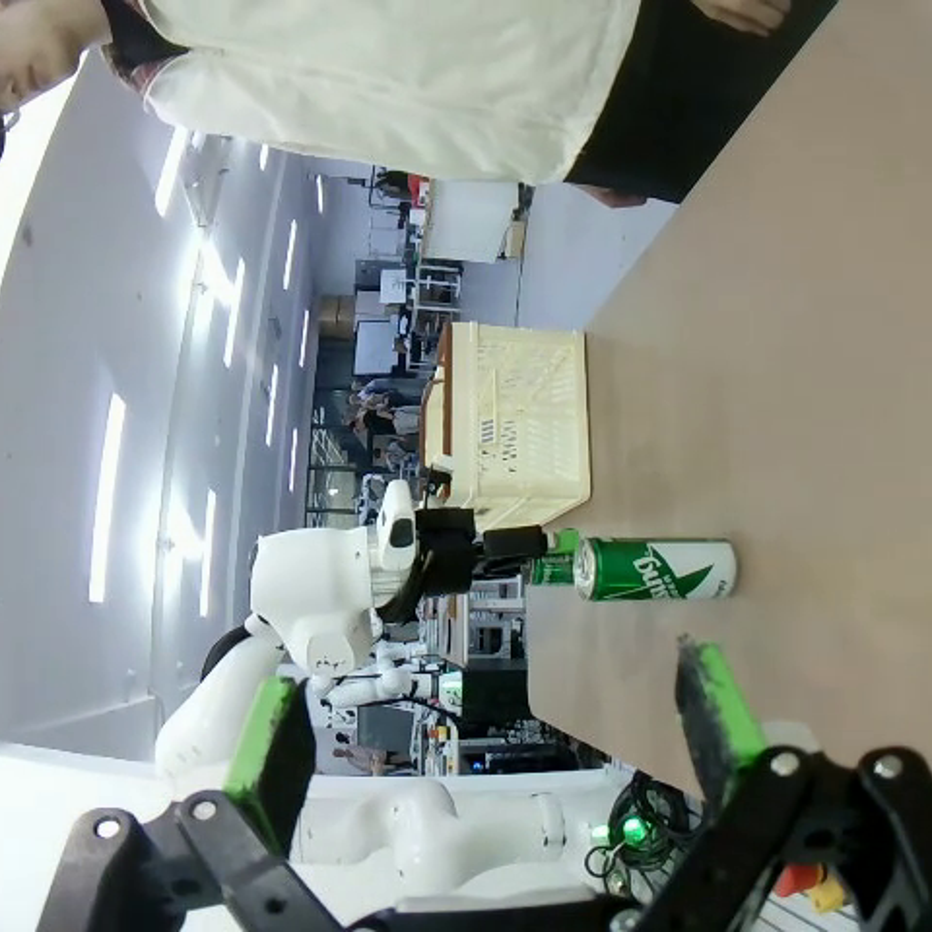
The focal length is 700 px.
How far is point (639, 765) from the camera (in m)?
0.739
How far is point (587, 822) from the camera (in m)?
0.996
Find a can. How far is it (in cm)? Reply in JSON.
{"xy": [651, 569], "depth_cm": 55.6}
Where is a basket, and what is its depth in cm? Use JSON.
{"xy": [511, 420], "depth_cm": 95.2}
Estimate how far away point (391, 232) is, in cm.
478.8
